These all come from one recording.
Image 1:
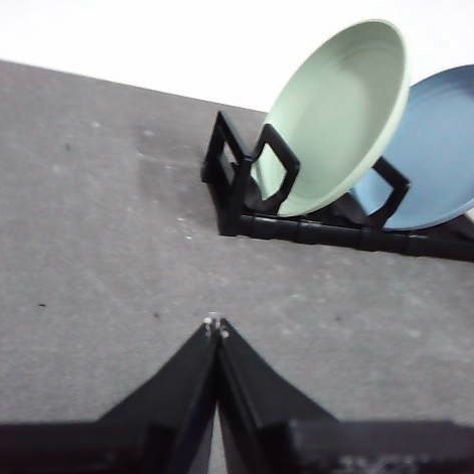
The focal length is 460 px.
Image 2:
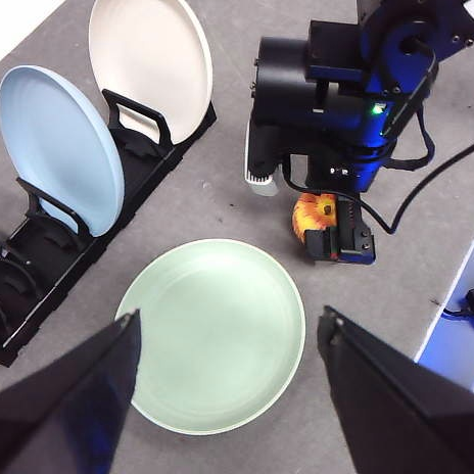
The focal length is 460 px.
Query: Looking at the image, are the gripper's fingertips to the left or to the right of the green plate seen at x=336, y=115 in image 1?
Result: left
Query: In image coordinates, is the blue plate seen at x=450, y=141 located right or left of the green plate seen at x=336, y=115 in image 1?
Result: right
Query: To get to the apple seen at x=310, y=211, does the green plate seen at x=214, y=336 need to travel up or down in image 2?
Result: up
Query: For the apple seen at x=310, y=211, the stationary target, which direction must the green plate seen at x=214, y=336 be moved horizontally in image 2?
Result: right
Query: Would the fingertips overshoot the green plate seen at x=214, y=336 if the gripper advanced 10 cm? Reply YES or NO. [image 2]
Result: NO
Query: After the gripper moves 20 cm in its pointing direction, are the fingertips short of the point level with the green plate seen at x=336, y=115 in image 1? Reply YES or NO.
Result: YES
